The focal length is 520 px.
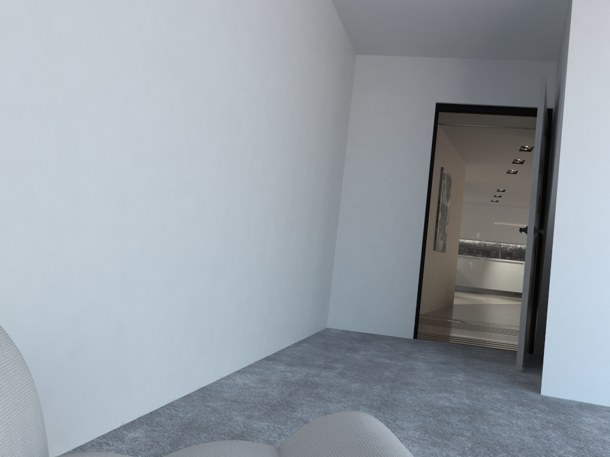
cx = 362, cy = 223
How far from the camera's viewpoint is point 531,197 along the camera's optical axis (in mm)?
3598

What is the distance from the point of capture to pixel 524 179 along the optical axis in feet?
33.6

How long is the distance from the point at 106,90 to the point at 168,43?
0.39m

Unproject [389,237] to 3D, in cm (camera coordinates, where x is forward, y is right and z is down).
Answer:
(463, 24, 13)

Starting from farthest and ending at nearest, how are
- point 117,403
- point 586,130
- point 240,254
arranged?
1. point 586,130
2. point 240,254
3. point 117,403

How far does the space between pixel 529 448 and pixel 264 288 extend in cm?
165

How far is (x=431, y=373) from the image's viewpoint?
3172mm

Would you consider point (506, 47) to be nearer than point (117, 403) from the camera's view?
No

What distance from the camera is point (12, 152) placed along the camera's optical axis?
125 centimetres

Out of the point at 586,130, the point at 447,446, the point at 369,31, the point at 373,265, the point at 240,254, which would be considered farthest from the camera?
the point at 373,265

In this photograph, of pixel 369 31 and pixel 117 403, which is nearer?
pixel 117 403

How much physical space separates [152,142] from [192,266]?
581 mm

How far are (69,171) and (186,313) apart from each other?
879 mm

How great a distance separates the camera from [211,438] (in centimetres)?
175

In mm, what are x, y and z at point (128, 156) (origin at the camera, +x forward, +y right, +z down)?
(1685, -753, -216)

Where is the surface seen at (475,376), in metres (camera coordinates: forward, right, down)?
(3.22, 0.69, 0.94)

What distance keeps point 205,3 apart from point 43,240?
1.18 meters

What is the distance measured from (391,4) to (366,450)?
3.64 m

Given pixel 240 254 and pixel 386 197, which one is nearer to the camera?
pixel 240 254

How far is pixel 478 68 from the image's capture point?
461cm

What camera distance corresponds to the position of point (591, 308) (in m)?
2.87

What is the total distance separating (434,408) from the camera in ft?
7.88

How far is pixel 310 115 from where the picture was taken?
11.8ft
